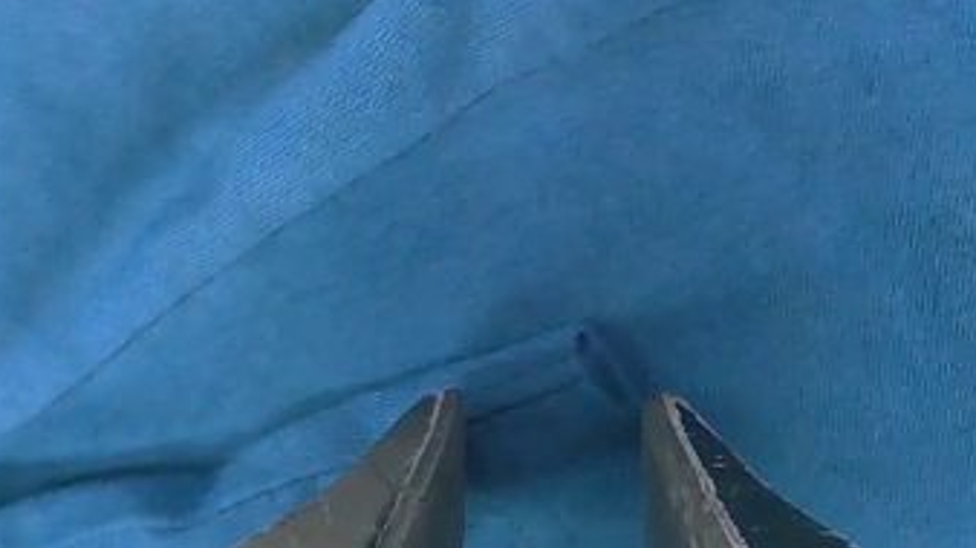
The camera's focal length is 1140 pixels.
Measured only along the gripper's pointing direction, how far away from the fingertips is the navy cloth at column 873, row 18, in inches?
The navy cloth at column 873, row 18 is 0.9in ahead.
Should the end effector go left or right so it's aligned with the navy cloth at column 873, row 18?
Hmm, right.
